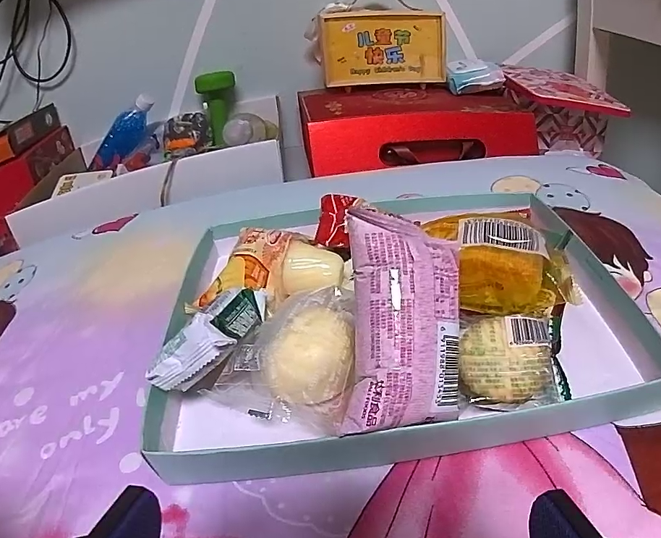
### Quick one: depth of the tray near (x=262, y=465)? Roughly is fine.
20 cm.

### Of point (x=633, y=51) and point (x=333, y=266), which sits deeper in the scene?
Point (x=633, y=51).

### what depth is point (x=160, y=370) at
Roughly is fine.
22 cm.

